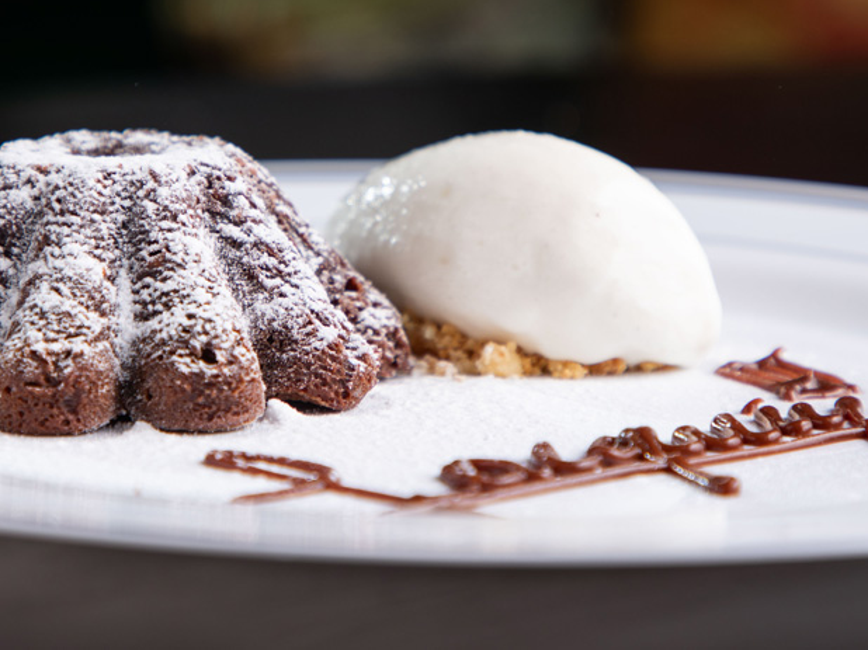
Find the real distance, not the image one, between the chocolate sauce drizzle @ (618, 456) and the chocolate cake @ (122, 294). Report lengths in centimetres.
Approx. 7.7cm
For this image, determine the depth of the chocolate cake @ (122, 294). Report lengths in centimetres.
Approx. 33.8cm
Estimate the actual length of the scoop of vanilla ice cream. Report lengths in centimetres.
Approx. 6.5cm
which one is more distant the chocolate sauce drizzle @ (618, 456) or the scoop of vanilla ice cream
The scoop of vanilla ice cream
